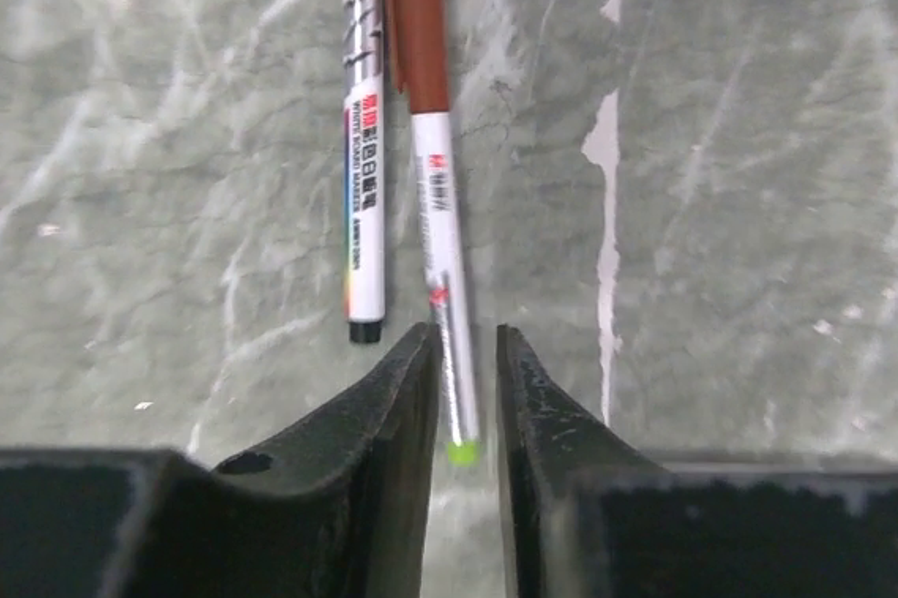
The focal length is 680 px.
Determine whether the gripper is lined up with the red pen cap at column 417, row 43 to a tolerance of 2 inches.
a: Yes
b: No
Answer:
a: Yes
Moving forward 5 inches along where it's aimed, does the hand stay short of the red pen cap at column 417, row 43?
a: No
b: Yes
Answer:
a: No
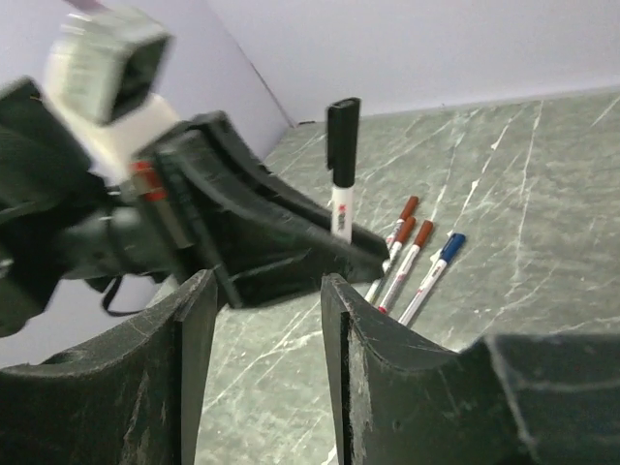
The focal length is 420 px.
Moving forward 19 inches along where it's aimed, does the hand stay short of the blue-capped pen at column 456, row 241?
a: Yes
b: No
Answer:
b: No
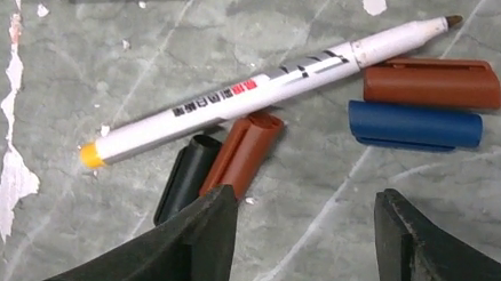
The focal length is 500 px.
Moving forward 0.4 inches along where it's aimed, does the hand stay short of the red-brown cap at column 256, row 129?
a: Yes
b: No
Answer:
a: Yes
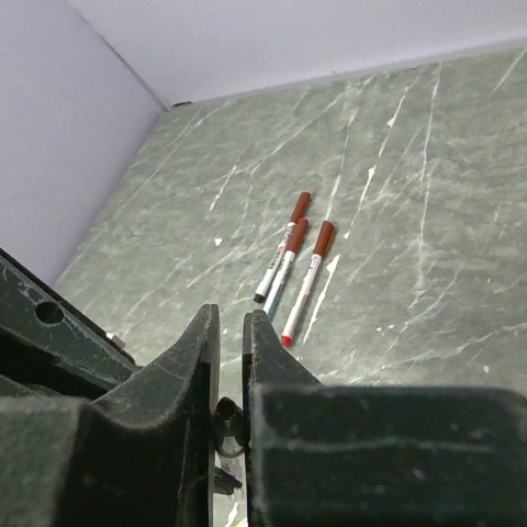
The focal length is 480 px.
Moving forward 15 inches along where it's aimed, does the hand stay short of the pen at column 326, row 235?
a: Yes
b: No
Answer:
b: No
